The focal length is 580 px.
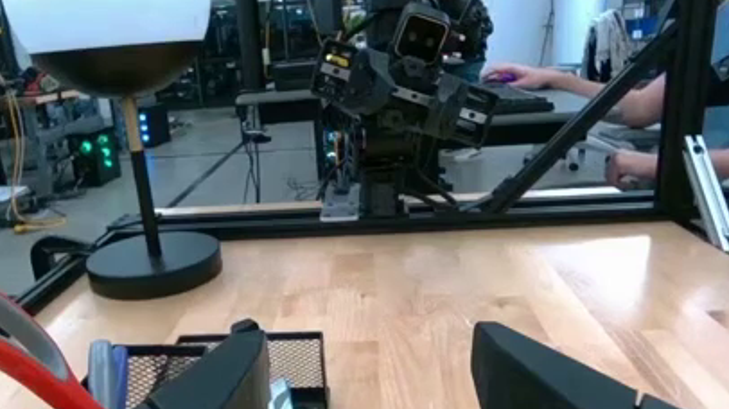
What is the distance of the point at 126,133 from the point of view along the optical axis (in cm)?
60.6

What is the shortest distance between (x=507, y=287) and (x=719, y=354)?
184 millimetres

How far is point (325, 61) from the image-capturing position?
0.582m

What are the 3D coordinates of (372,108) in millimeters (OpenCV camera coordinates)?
(6, -89, 554)

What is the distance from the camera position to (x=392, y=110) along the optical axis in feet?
1.946

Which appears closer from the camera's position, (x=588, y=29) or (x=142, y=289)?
(x=142, y=289)

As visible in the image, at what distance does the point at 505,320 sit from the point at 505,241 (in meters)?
0.205

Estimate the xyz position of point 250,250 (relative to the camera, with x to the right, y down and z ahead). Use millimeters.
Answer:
(-145, 58, 723)

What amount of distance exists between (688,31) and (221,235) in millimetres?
607

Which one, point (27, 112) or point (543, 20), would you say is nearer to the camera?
point (27, 112)

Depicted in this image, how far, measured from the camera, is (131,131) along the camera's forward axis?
0.607m

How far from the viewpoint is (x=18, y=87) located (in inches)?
168.19

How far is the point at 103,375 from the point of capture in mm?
251

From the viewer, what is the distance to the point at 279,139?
1441mm

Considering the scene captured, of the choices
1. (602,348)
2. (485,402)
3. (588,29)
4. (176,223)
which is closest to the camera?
(485,402)

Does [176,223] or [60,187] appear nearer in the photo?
[176,223]

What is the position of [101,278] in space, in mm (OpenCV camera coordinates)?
(-280, 79, 591)

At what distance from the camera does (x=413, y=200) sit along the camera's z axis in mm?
817

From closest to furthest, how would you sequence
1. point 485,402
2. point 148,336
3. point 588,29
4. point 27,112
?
point 485,402 < point 148,336 < point 27,112 < point 588,29

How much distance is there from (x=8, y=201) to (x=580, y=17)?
4.580 meters

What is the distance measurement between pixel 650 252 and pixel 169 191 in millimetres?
3694

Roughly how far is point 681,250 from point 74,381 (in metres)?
0.637

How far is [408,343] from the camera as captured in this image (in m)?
0.481
